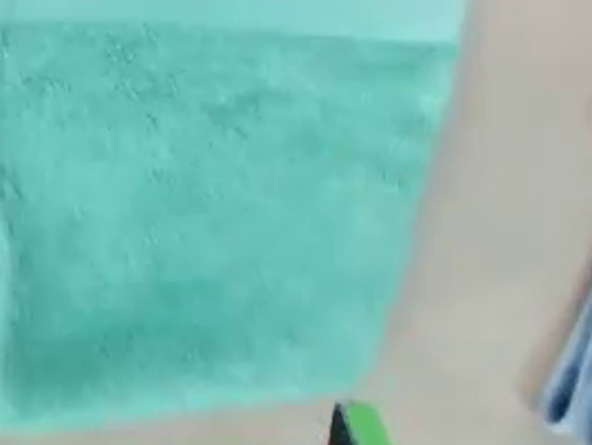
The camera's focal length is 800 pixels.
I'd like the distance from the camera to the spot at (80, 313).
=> 24.8 centimetres
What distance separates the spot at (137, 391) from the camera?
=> 26.7 centimetres
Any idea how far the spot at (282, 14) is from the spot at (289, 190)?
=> 5.8 centimetres
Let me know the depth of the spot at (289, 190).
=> 26.1 centimetres
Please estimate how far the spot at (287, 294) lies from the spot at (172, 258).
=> 4.6 centimetres
